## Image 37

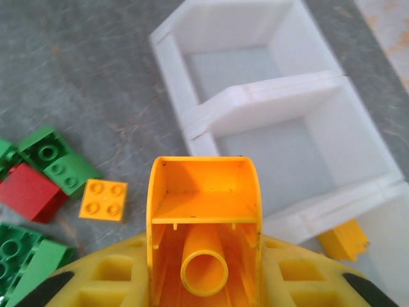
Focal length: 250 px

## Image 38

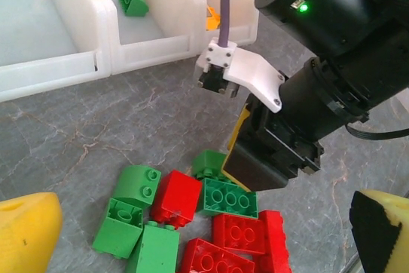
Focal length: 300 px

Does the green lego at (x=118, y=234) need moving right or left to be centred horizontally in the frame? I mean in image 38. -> Right
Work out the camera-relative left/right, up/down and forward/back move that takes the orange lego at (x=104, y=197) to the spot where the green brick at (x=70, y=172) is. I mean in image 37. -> Left 3.3 cm / up 2.0 cm / forward 0.9 cm
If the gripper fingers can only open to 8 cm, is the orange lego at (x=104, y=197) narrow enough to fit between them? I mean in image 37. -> Yes
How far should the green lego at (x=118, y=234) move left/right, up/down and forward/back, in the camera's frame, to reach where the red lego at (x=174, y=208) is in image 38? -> Right 4.2 cm / up 1.2 cm / forward 2.6 cm
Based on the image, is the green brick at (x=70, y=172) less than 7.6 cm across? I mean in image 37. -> Yes
